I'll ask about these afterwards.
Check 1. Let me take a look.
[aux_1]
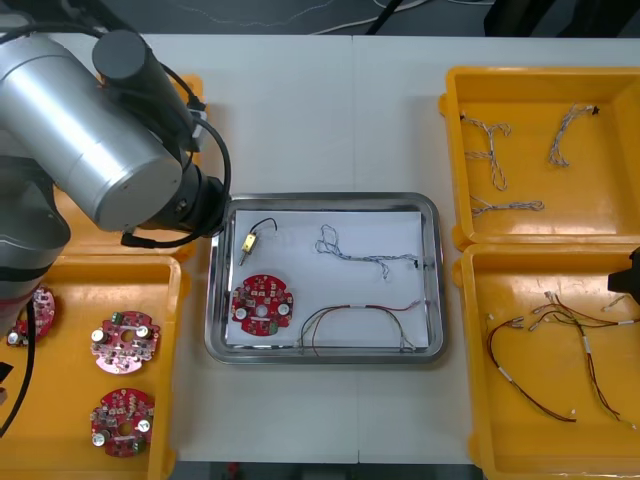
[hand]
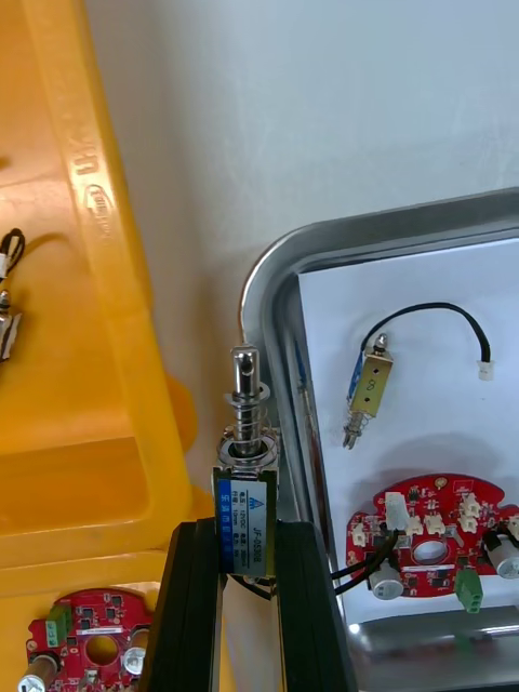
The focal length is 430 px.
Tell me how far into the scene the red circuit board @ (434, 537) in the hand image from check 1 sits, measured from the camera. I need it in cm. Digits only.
22.2
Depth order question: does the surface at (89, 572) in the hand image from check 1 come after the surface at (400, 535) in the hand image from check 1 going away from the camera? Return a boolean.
false
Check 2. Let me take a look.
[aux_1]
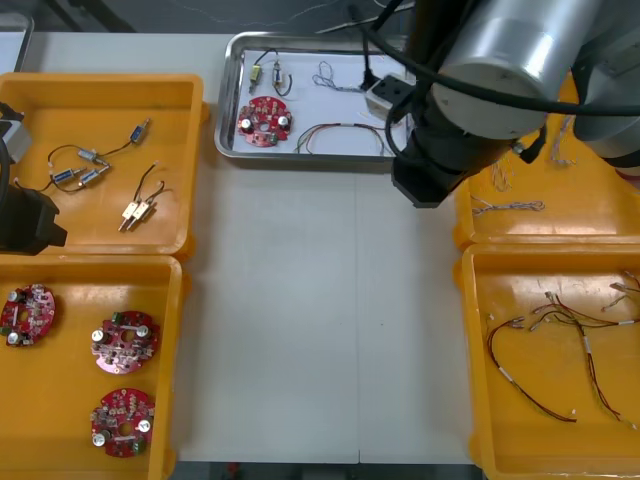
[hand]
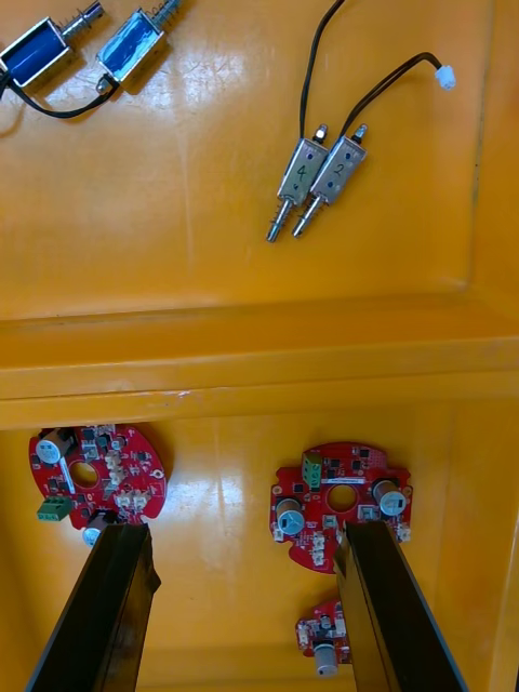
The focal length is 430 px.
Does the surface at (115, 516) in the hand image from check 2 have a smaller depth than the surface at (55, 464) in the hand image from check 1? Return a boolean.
false
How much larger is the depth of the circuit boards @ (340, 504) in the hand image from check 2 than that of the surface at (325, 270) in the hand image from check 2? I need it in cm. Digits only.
4.2
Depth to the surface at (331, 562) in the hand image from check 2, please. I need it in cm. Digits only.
27.5
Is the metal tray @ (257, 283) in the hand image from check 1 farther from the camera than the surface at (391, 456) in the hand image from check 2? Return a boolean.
false
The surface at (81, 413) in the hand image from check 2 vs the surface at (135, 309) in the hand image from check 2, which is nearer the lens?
surface at (81, 413) in the hand image from check 2
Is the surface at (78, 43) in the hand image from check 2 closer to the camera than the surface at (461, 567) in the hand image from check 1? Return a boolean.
true
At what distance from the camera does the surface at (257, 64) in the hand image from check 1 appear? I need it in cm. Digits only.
18.6
